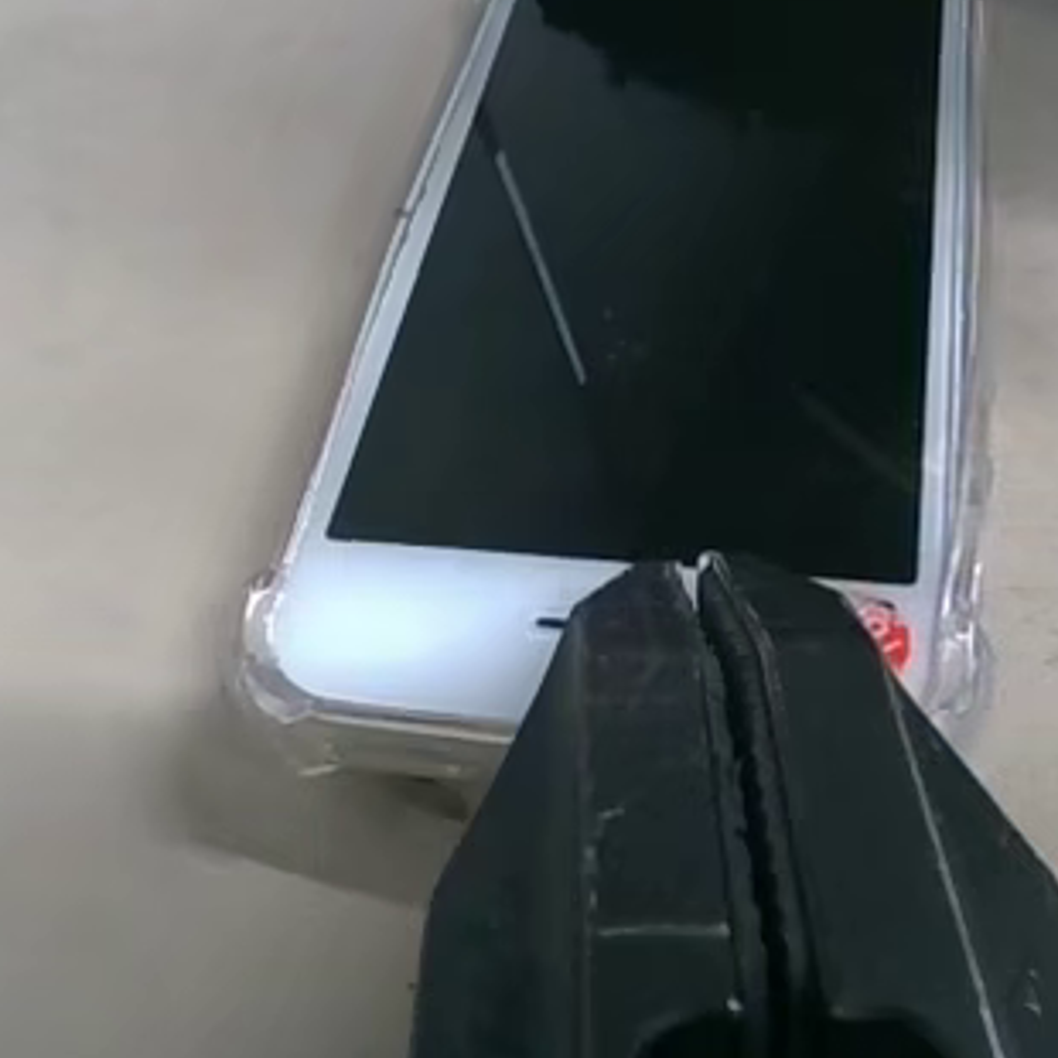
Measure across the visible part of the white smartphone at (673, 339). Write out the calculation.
Real size ≈ 6.2 cm
Edge pixels: (354, 344), (979, 335)
Apparent size = √((979 - 354)² + (344 - 335)²) = 625 px
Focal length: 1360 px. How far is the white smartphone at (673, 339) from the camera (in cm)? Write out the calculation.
Distance = focal length · real size / apparent size = 1360 · 6.2 / 625 = 13.5 cm
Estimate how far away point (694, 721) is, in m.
0.073
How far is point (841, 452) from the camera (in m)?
0.124
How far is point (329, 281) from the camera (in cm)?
14.5
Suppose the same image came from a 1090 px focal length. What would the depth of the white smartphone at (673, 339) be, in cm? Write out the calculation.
Distance = focal length · real size / apparent size = 1090 · 6.2 / 625 = 10.8 cm
